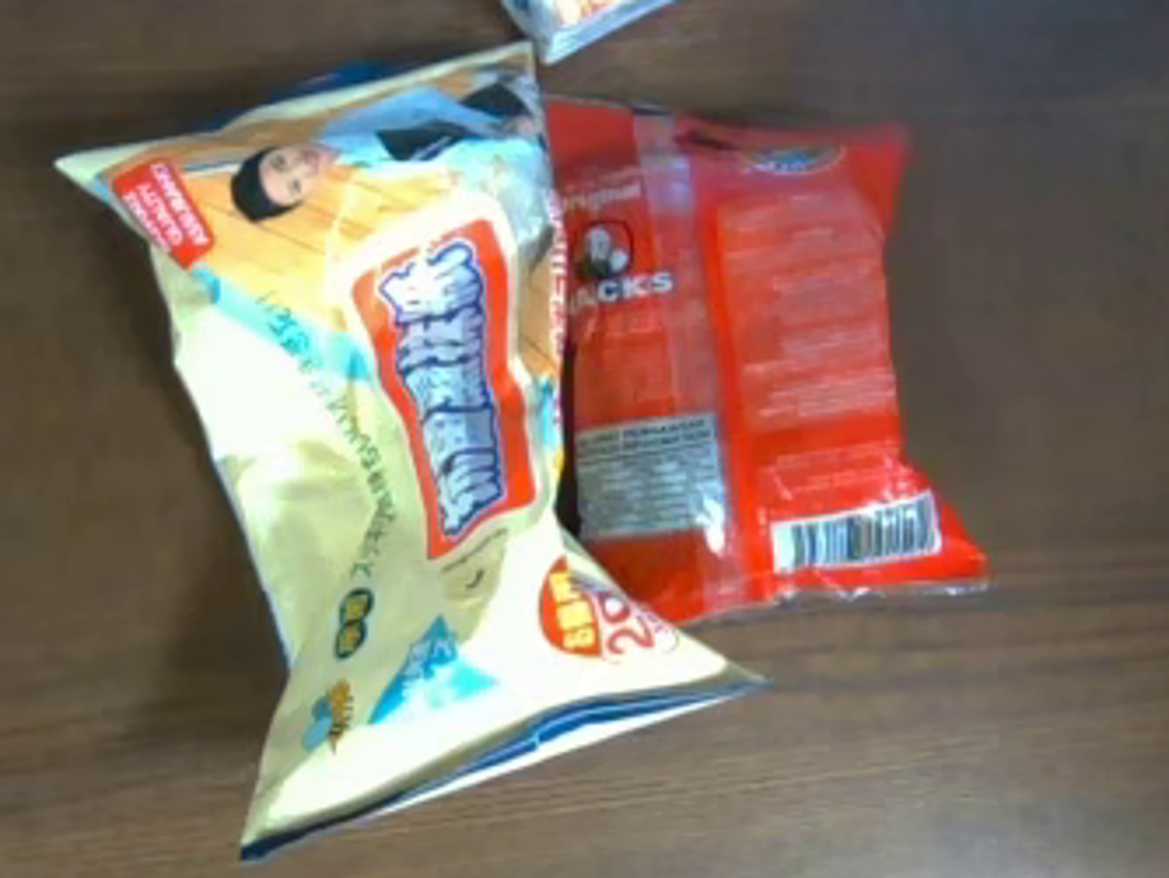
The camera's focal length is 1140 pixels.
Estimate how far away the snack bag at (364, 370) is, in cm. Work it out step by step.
Real size ~ 18.0 cm
Endpoints: (275, 106), (501, 772)
Apparent size = sqrt((501 - 275)**2 + (772 - 106)**2) = 703 px
Depth = focal length * real size / apparent size = 1140 * 18.0 / 703 = 29.2 cm
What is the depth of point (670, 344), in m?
0.31
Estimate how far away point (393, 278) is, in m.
0.29
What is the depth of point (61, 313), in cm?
32.8
